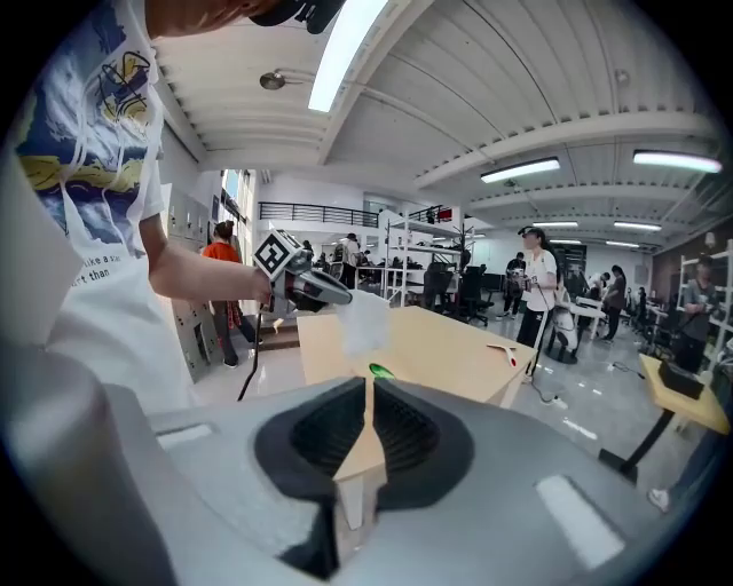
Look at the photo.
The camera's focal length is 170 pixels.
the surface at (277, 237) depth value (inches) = 11
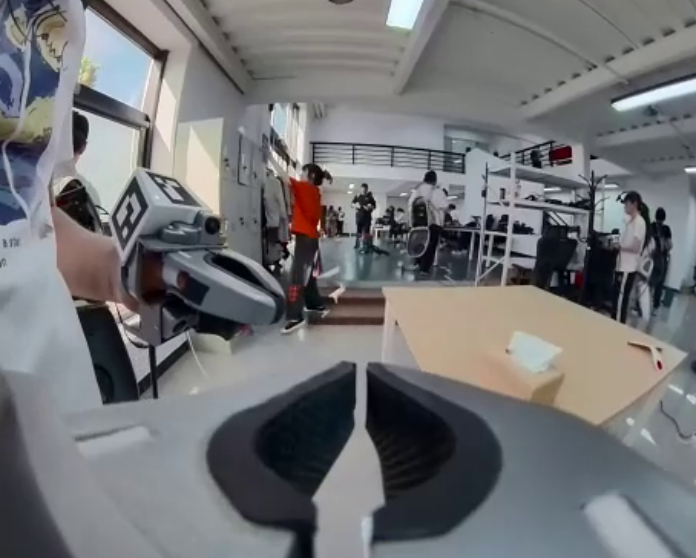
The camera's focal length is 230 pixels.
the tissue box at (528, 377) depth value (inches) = 15
